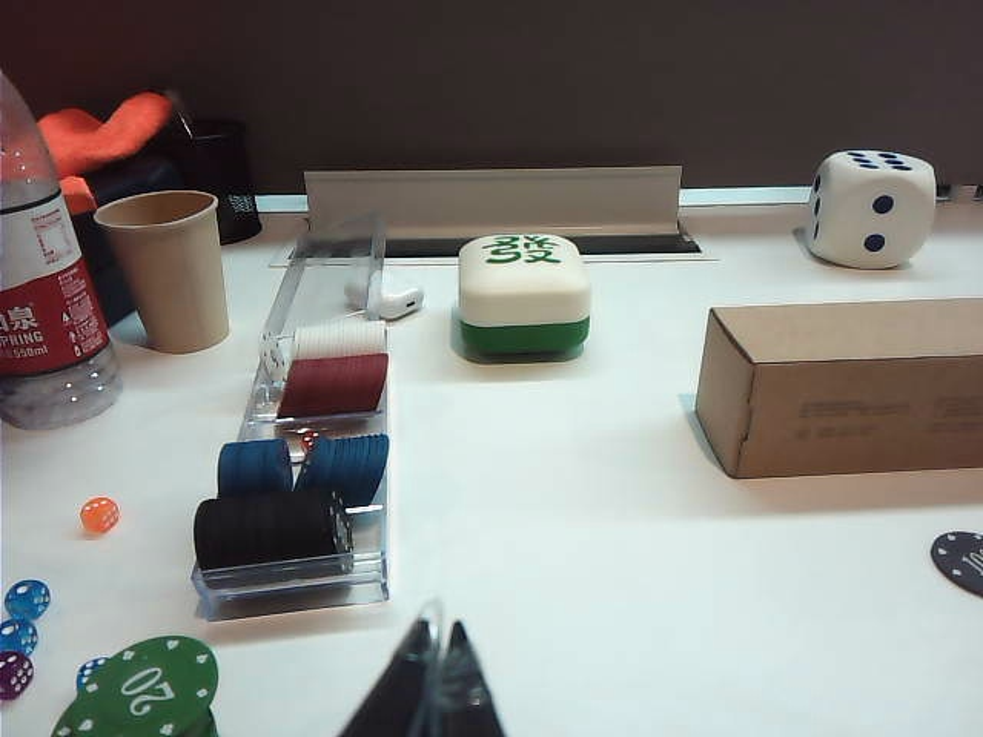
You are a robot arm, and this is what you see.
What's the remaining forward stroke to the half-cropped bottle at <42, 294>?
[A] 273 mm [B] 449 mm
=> A
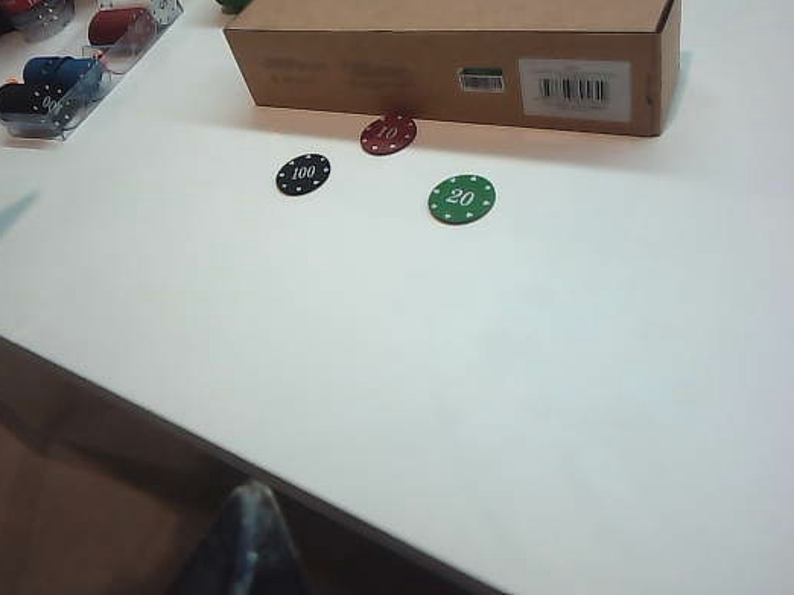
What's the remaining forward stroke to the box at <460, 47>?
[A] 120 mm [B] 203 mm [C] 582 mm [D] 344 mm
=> D
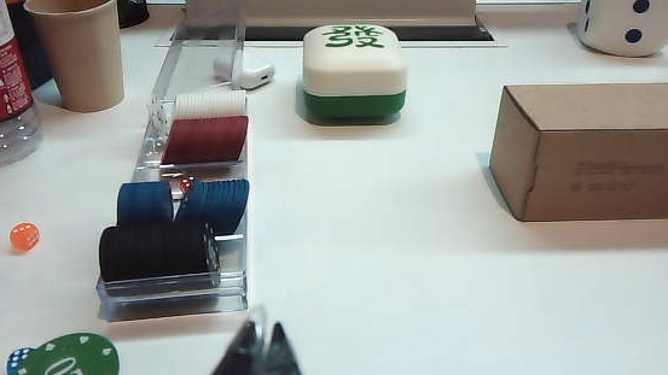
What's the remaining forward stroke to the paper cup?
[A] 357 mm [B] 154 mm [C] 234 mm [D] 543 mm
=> A
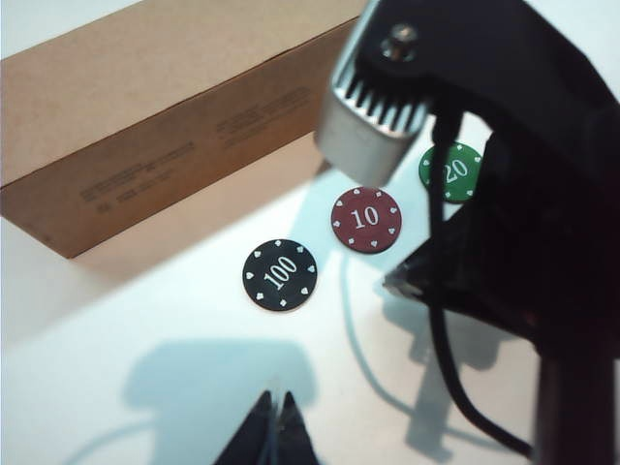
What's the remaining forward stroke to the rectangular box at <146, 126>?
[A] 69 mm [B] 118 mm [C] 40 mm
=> B
